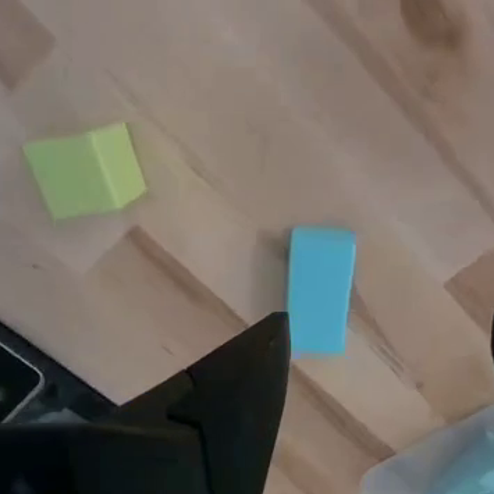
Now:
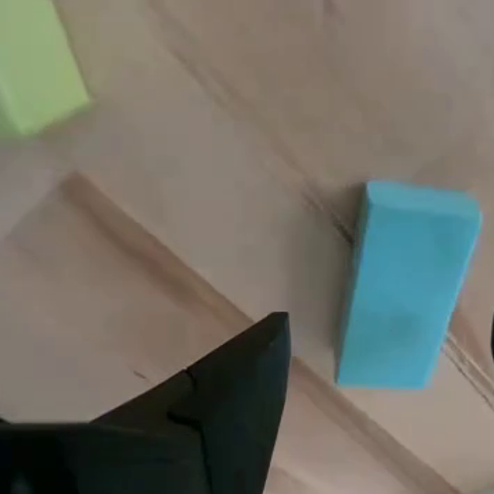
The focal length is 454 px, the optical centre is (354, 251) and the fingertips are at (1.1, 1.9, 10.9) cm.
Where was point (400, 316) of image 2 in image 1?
[318, 304]
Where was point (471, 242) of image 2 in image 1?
[350, 258]
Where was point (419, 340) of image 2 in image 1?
[328, 317]
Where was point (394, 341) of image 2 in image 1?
[313, 318]
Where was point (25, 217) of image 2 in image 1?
[108, 251]
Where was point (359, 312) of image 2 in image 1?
[293, 302]
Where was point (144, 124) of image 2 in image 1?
[173, 199]
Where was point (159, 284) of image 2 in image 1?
[179, 289]
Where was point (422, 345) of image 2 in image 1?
[331, 321]
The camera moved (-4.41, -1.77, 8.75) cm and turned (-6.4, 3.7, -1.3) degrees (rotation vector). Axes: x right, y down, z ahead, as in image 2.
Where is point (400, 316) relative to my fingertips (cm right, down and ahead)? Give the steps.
In image 1: (318, 304)
Lens distortion: small
Corrected for the turn = (318, 304) rotated by (6.4, -3.7, 1.3) degrees = (288, 252)
Disparity in x = 288 - 400 = -112 px
Pixels from centre = 288 - 354 = -66 px
Depth = (focal length * move right - pixels from centre * move ahead) / disparity = (454 * (-4.41) - (-66) * 8.75) / (-112) = (-2002.14 - (-577.5)) / (-112) = -1424.64 / (-112) = 12.7 cm
Right of the camera = (x - centre x) * depth / focal length = (400 - 354) * 12.7 / 454 = 1.3 cm
Down from the camera = (y - centre y) * depth / focal length = (316 - 251) * 12.7 / 454 = 1.8 cm
From the fingertips = (right, down, depth) - fingertips = (1.3, 1.8, 12.7) - (1.1, 1.9, 10.9) = (0.2, -0.1, 1.8) cm
Between the fingers? no
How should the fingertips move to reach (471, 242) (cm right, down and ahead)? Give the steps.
In image 1: (350, 258)
Lens distortion: small
Corrected for the turn = (350, 258) rotated by (6.4, -3.7, 1.3) degrees = (321, 207)
Disparity in x = 321 - 471 = -150 px
Pixels from centre = 321 - 354 = -33 px
Depth = (focal length * move right - pixels from centre * move ahead) / disparity = (454 * (-4.41) - (-33) * 8.75) / (-150) = (-2002.14 - (-288.75)) / (-150) = -1713.39 / (-150) = 11.4 cm
Right of the camera = (x - centre x) * depth / focal length = (471 - 354) * 11.4 / 454 = 2.9 cm
Down from the camera = (y - centre y) * depth / focal length = (242 - 251) * 11.4 / 454 = -0.2 cm
From the fingertips = (right, down, depth) - fingertips = (2.9, -0.2, 11.4) - (1.1, 1.9, 10.9) = (1.8, -2.1, 0.5) cm
Between the fingers? maybe
